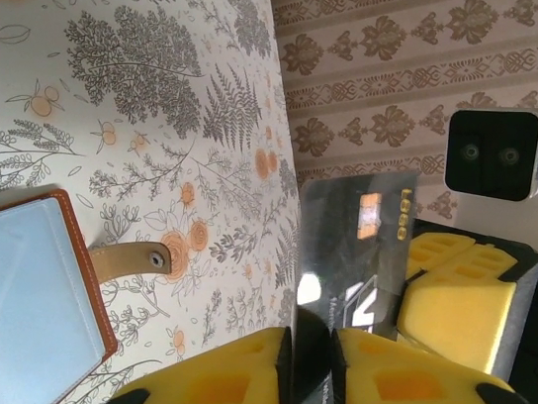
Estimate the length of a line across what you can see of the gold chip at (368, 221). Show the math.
Actual span ≈ 1.1 cm
Edges: (368, 237), (370, 194)
Span in the image = sqrt((370 - 368)^2 + (237 - 194)^2) = 43 px
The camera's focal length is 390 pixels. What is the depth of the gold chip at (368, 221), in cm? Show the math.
Distance from the camera = focal length * actual span / span in the image = 390 * 1.1 / 43 = 10.0 cm
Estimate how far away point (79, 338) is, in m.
0.206
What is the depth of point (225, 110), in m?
0.414
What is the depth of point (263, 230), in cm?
48.5
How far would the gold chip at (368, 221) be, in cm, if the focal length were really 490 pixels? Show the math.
Distance from the camera = focal length * actual span / span in the image = 490 * 1.1 / 43 = 12.5 cm
